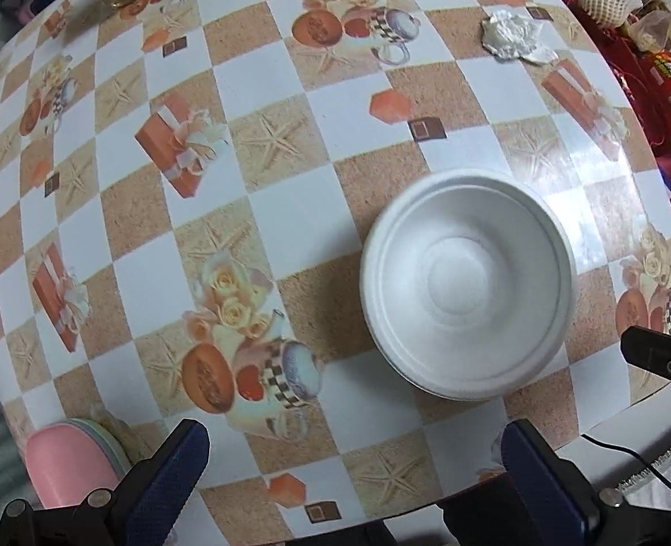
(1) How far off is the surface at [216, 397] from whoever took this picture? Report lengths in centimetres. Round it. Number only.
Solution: 23
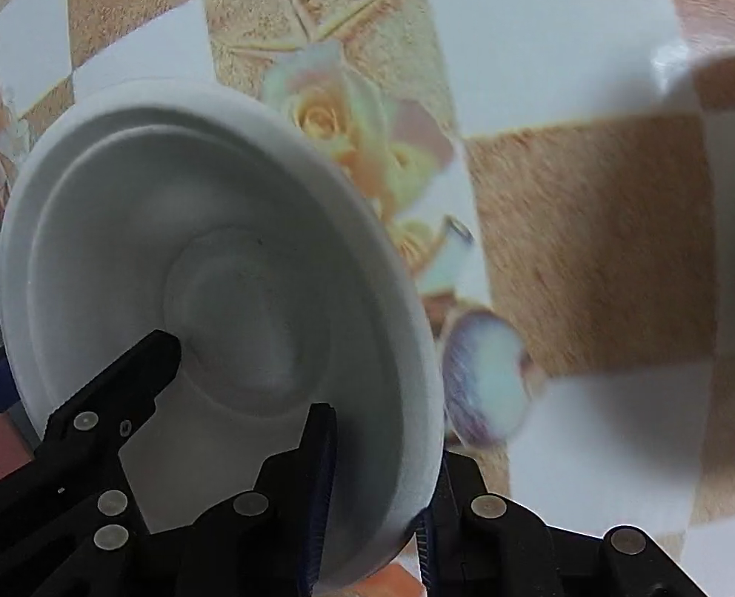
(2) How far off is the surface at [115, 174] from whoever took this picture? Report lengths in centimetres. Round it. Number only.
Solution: 9
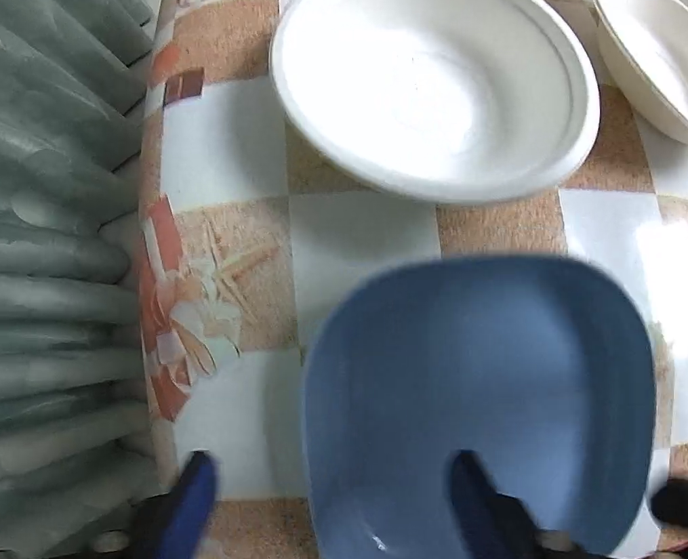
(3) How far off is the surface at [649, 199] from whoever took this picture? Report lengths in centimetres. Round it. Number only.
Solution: 14
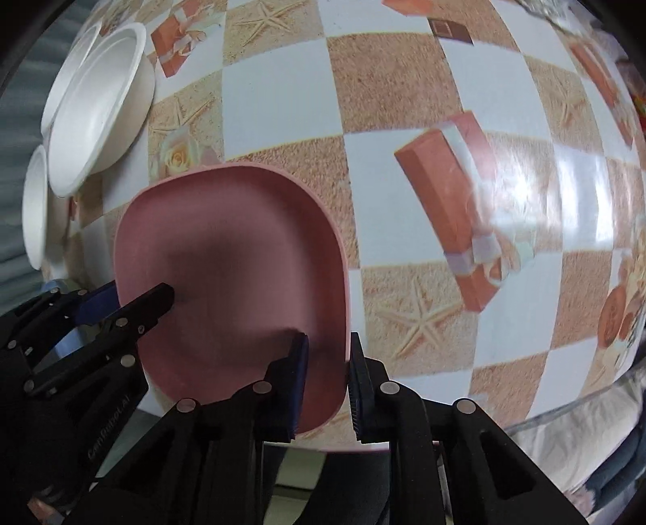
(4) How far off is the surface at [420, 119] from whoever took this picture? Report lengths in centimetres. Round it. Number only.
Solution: 13
